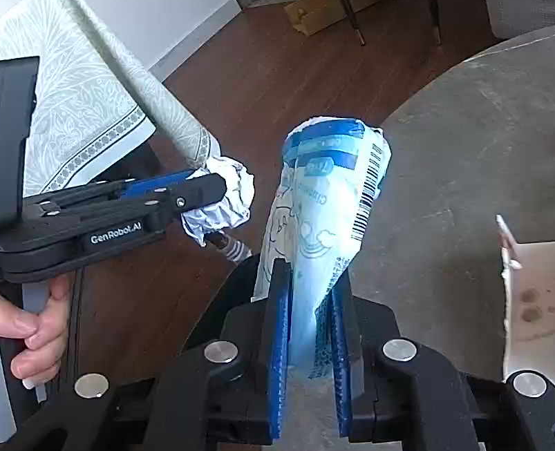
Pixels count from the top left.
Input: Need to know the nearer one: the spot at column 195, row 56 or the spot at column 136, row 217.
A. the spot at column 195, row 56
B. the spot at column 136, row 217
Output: B
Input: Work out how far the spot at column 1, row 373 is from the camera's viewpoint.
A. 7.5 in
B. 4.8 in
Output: A
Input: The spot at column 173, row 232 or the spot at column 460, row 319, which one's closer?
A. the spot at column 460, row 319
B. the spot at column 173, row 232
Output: A
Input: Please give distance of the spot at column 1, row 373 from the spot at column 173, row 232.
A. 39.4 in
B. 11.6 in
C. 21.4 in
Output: A
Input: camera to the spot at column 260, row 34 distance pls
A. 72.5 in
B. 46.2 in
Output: A
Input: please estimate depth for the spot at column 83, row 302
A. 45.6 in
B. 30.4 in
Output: A
